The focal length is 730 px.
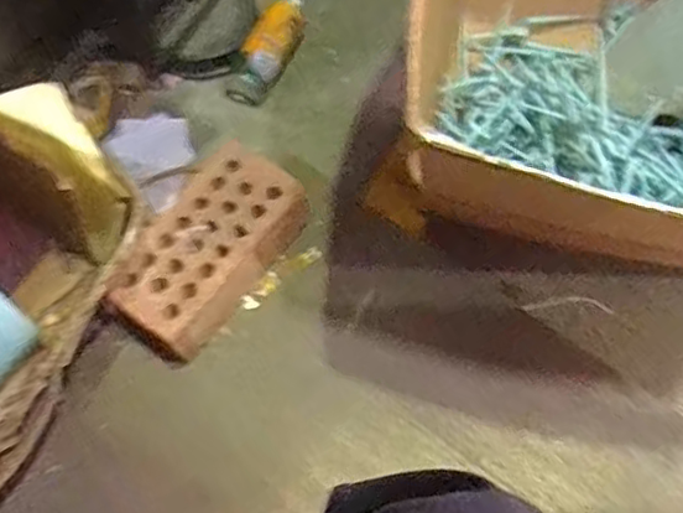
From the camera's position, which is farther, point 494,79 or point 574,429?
point 494,79

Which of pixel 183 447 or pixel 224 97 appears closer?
pixel 183 447

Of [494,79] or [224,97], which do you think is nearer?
[494,79]

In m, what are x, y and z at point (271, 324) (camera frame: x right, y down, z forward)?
(-0.081, 0.079, 0.848)

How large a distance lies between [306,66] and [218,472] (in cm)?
65.8

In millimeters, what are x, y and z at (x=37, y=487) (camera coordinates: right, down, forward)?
(-330, 251, 791)

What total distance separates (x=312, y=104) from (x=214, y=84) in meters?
0.155

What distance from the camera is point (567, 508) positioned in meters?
0.757

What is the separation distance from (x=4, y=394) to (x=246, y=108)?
55.4 centimetres

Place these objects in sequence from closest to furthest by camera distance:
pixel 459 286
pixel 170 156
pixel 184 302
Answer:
pixel 184 302
pixel 459 286
pixel 170 156

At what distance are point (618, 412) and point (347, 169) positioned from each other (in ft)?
1.715

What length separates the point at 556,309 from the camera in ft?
3.214

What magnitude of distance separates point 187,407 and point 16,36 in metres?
0.566

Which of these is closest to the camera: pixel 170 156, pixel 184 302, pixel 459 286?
pixel 184 302

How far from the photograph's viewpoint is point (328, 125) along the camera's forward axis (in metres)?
1.141

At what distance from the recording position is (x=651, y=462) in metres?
0.779

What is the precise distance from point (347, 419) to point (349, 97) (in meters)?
0.553

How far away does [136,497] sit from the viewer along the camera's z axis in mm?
796

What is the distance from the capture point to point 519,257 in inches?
39.19

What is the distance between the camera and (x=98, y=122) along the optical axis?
43.78 inches

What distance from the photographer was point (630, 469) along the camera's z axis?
777 millimetres

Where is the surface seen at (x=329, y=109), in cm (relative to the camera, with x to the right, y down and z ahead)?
(-1.9, -23.2, 115.0)

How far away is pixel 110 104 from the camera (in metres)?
1.118
